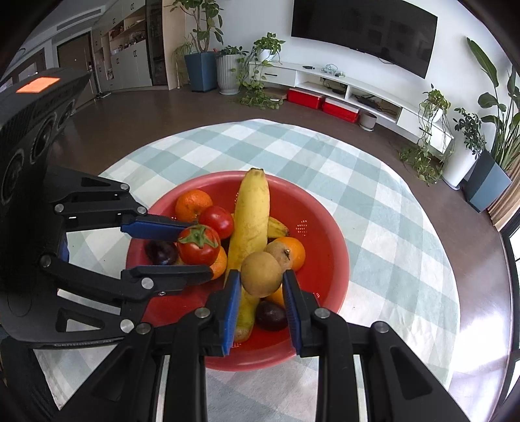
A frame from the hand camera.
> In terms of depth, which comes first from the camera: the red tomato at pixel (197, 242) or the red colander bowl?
The red tomato
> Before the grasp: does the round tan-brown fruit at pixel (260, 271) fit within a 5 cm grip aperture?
Yes
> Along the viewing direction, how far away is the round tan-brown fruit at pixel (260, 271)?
About 10.7 cm
